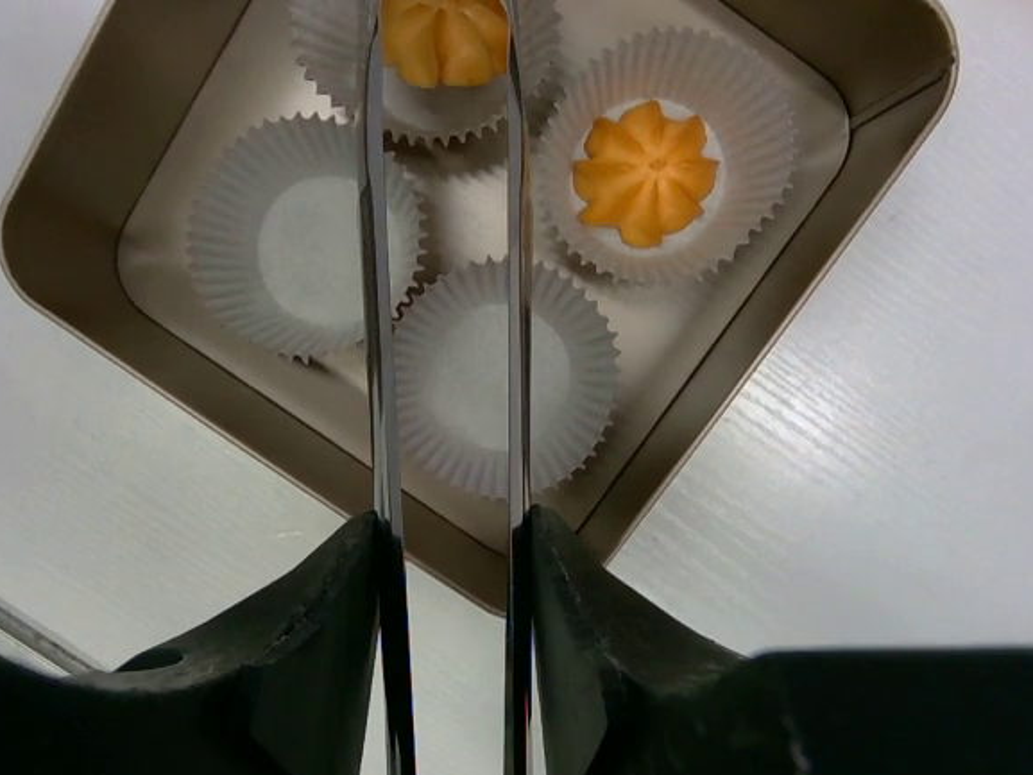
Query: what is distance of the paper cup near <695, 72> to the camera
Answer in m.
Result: Estimated at 0.202 m.
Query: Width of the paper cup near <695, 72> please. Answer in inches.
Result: That'd be about 2.7 in.
